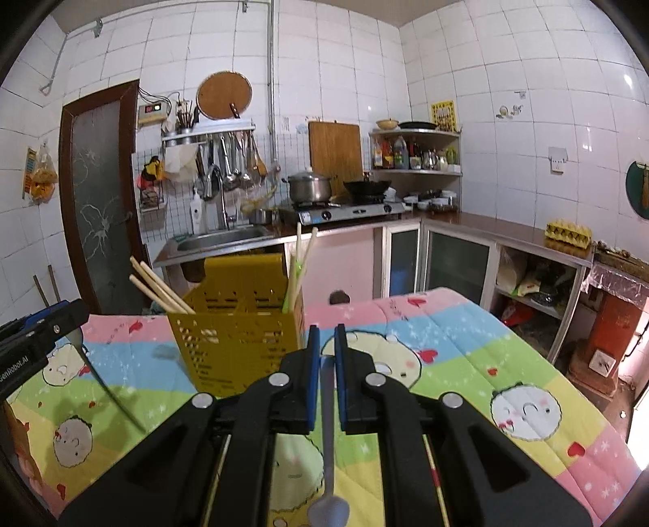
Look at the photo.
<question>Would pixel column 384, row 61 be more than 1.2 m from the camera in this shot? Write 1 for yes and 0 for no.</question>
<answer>1</answer>
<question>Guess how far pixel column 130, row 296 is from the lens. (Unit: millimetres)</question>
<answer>approx. 1323 mm</answer>
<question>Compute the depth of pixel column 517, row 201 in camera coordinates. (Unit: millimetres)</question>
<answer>approx. 1318 mm</answer>
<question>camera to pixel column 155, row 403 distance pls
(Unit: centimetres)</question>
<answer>approx. 24.2 cm</answer>
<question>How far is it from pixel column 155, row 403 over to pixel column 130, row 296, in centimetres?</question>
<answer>approx. 154.2 cm</answer>
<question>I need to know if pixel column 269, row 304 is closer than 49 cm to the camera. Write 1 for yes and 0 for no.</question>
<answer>1</answer>
